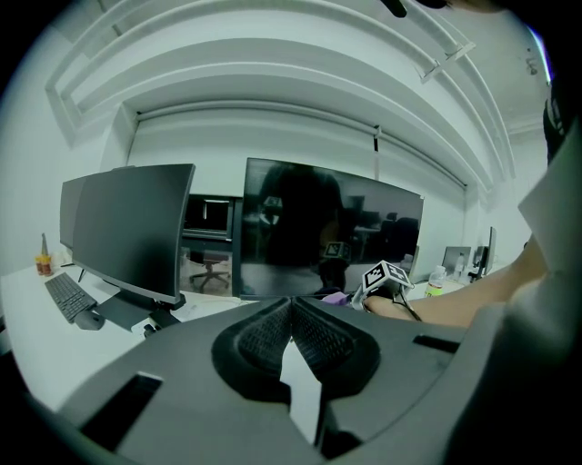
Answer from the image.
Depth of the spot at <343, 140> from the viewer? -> approx. 78.6 cm
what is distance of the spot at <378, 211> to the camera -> approx. 38.8 cm
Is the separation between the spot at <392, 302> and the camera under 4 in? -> no
